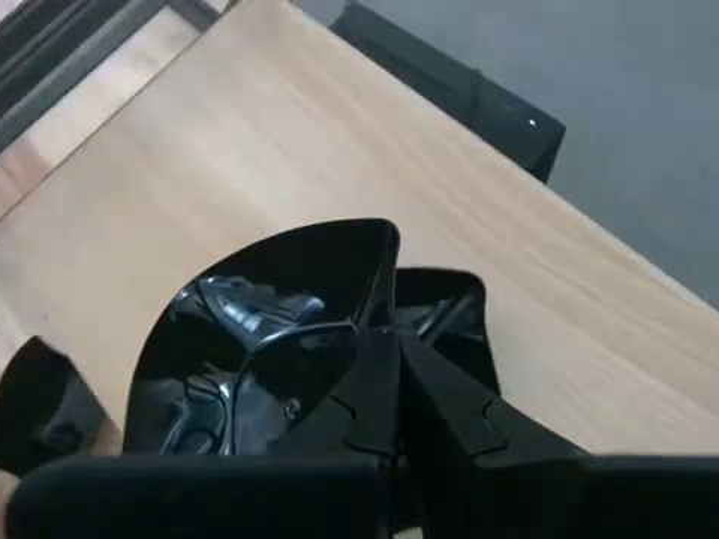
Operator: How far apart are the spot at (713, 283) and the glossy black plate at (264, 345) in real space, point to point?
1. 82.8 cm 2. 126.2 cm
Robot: 2
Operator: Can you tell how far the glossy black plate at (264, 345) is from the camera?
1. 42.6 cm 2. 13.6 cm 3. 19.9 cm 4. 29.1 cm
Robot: 2
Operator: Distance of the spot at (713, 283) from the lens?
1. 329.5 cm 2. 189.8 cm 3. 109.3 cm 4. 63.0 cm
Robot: 3
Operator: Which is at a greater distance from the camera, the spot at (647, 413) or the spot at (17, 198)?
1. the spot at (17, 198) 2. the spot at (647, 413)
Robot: 1
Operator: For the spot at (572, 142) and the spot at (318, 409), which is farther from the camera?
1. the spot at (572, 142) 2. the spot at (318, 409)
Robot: 1
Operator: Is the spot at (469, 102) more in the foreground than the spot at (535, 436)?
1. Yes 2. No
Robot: 2
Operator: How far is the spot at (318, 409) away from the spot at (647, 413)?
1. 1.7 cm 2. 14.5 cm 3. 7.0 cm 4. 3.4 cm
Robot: 2
